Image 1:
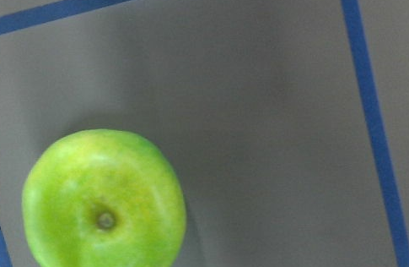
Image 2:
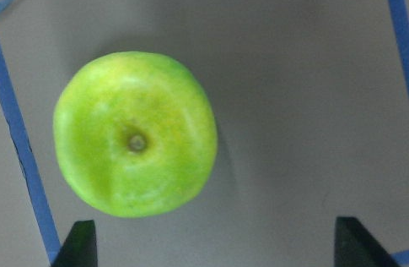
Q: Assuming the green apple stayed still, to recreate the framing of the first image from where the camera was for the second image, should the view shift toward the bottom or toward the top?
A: toward the top
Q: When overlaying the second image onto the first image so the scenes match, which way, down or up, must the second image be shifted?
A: down
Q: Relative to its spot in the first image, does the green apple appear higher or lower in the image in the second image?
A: higher
